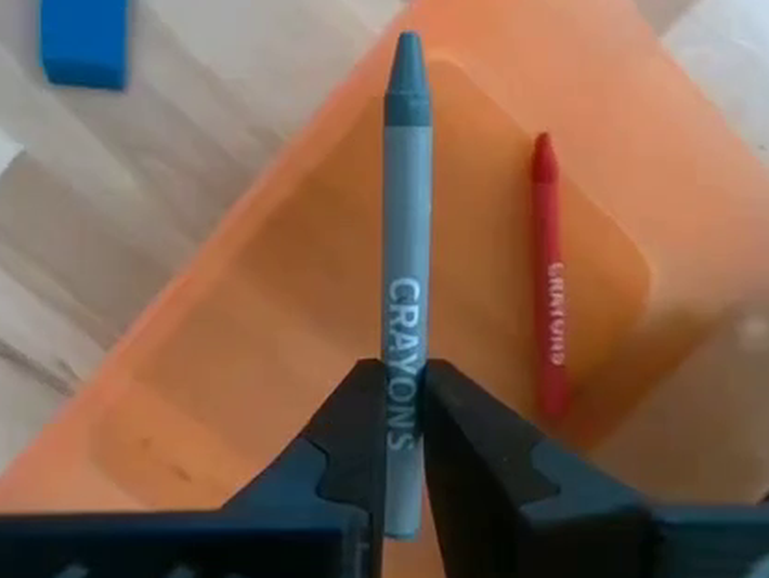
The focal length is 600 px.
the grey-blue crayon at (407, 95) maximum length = 8cm
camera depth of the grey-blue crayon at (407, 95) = 9cm
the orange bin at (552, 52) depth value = 17cm
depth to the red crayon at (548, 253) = 18cm
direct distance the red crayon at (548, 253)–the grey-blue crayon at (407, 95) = 10cm
